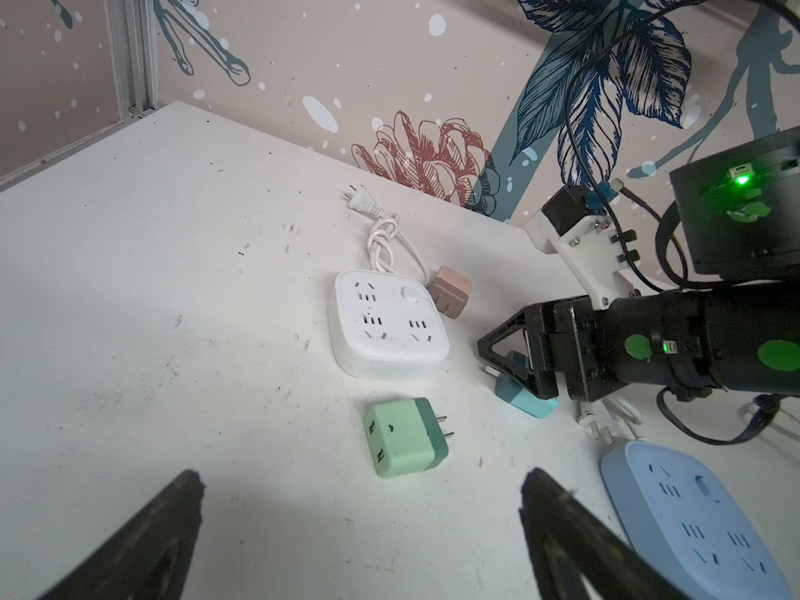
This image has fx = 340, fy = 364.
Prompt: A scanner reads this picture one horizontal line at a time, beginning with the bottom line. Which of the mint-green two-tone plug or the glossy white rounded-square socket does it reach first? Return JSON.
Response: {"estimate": "the mint-green two-tone plug"}

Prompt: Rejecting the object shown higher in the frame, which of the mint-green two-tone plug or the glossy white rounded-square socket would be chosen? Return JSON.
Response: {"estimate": "the mint-green two-tone plug"}

